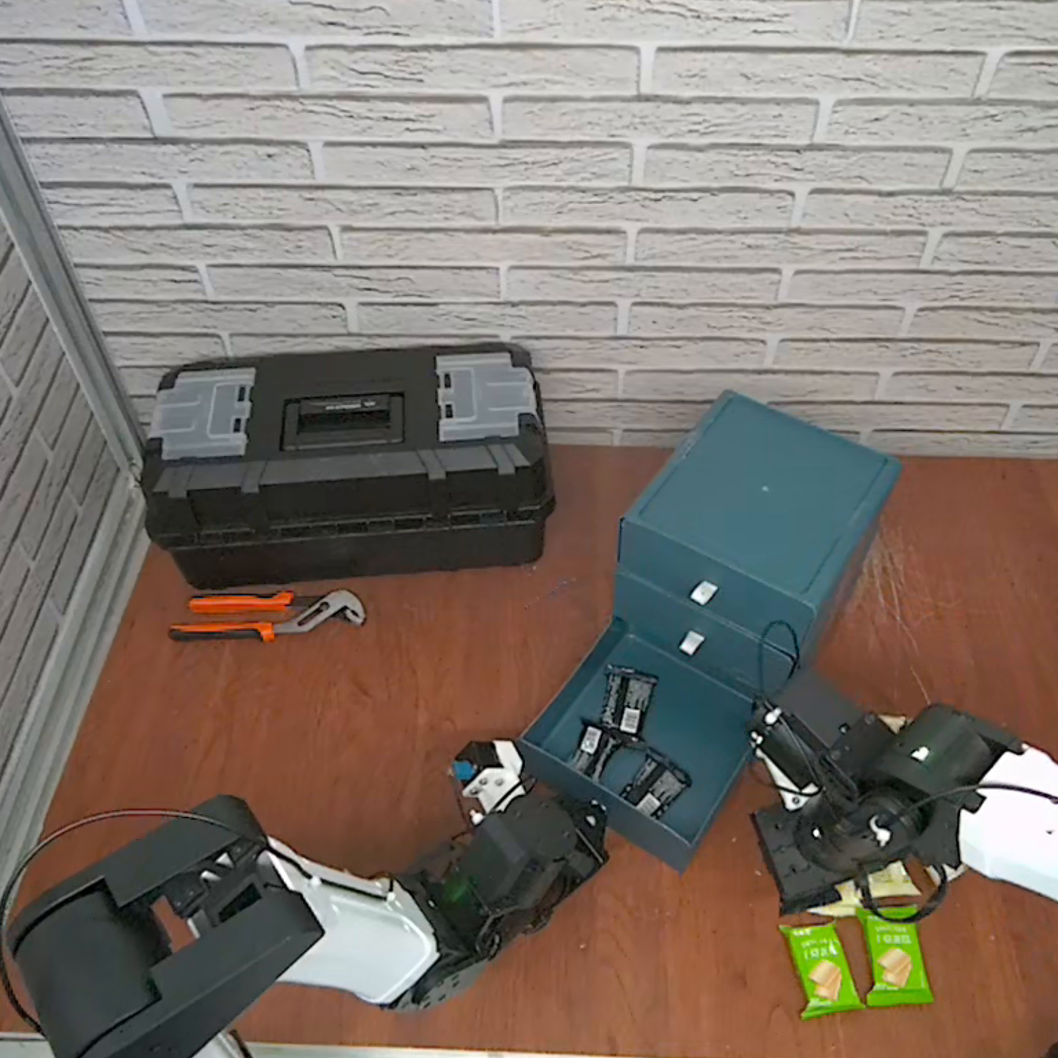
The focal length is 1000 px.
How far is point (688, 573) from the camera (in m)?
0.873
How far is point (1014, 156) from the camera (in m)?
0.971
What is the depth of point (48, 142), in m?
0.958
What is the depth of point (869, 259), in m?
1.065
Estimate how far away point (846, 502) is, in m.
0.895
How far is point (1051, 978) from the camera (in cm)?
85.1
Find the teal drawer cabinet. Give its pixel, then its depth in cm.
(737, 557), 84.4 cm
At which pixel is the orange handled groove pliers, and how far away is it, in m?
(284, 610), 1.070 m
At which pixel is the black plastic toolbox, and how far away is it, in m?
(324, 464), 0.987 m
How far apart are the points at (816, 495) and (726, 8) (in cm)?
42.9
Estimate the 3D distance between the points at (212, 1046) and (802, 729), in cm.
37.8
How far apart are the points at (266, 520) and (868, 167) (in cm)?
69.4
